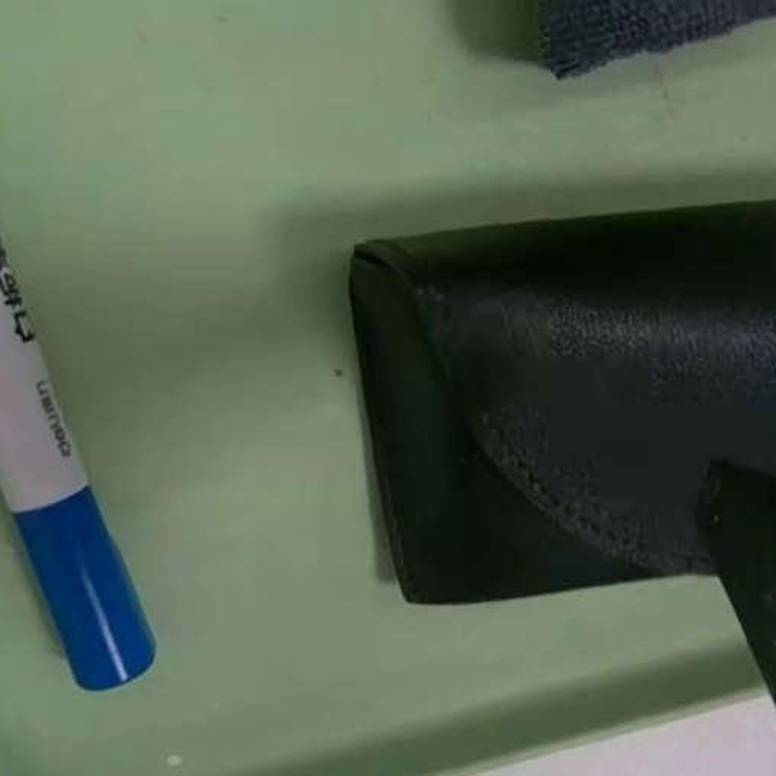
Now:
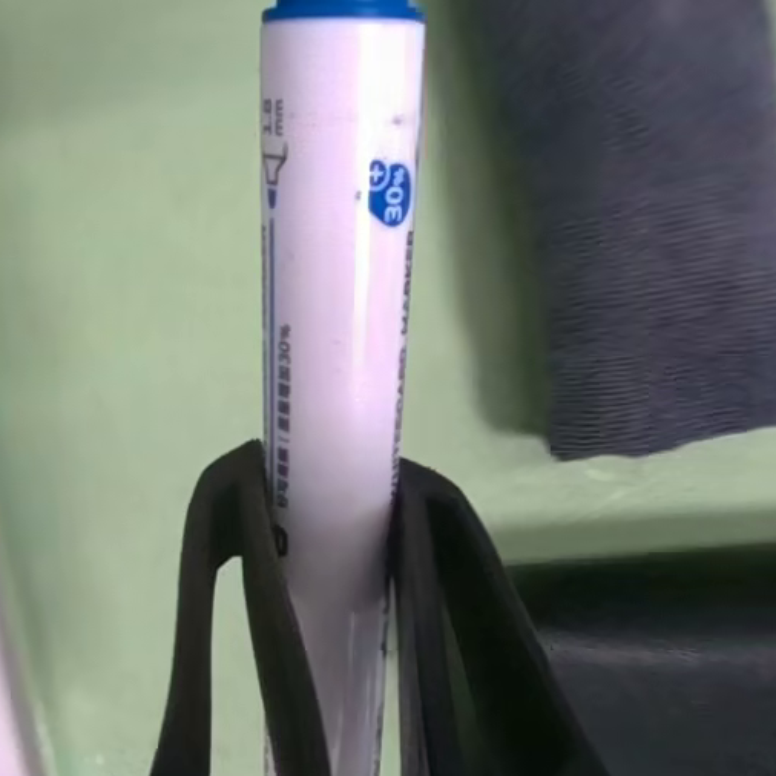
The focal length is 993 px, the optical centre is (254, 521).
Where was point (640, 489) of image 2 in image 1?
[679, 139]
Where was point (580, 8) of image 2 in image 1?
out of view
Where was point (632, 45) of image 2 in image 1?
out of view
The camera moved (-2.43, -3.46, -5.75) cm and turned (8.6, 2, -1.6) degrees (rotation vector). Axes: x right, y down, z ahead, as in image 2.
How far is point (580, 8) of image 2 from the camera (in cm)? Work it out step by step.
Match in image 1: out of view, so can't triangulate
Depth by eye ≈ 20.0 cm
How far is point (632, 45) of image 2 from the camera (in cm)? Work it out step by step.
Match in image 1: out of view, so can't triangulate
Depth by eye ≈ 19.7 cm
